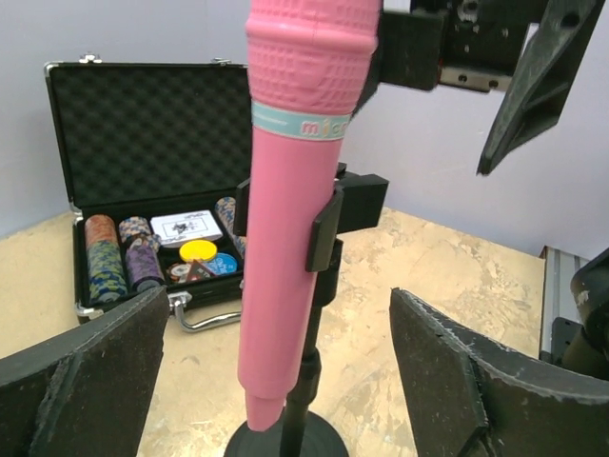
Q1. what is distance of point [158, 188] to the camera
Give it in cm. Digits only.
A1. 63.8

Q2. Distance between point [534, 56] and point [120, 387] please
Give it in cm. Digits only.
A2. 23.4

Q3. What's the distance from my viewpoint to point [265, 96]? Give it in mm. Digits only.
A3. 137

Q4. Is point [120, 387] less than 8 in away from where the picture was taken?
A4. yes

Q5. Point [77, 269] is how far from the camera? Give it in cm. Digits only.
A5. 48.4

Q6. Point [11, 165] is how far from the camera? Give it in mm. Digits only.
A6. 591

